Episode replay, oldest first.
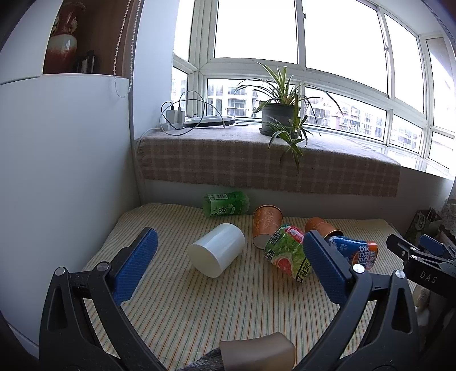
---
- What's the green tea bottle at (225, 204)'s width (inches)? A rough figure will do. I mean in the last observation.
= 2
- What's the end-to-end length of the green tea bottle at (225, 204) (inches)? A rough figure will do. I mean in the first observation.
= 5
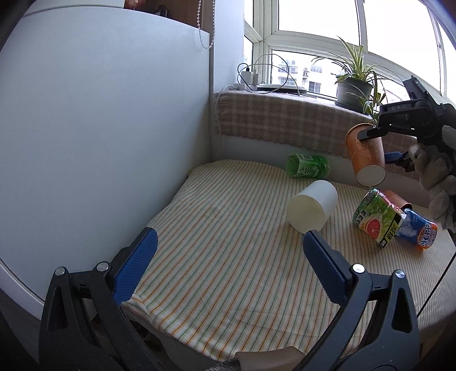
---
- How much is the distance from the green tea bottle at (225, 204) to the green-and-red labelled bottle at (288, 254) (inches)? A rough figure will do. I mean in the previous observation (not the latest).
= 9
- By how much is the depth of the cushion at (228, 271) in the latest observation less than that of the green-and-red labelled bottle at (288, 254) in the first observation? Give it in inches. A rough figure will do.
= 2
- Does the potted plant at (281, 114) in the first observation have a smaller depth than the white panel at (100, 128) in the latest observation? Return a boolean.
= false
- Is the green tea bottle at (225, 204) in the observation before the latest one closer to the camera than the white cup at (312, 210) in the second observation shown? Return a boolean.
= false
